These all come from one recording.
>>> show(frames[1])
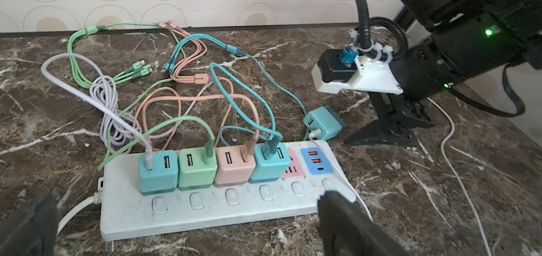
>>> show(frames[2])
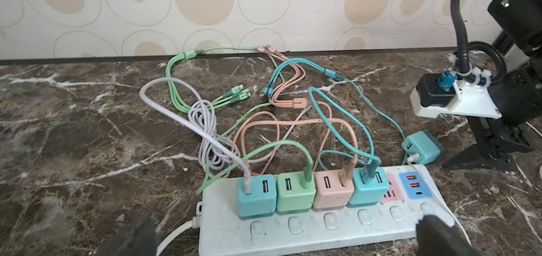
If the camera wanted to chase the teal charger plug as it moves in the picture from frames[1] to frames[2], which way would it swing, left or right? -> right
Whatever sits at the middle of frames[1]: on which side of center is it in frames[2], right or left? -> right
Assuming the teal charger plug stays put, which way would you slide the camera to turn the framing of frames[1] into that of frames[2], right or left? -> left
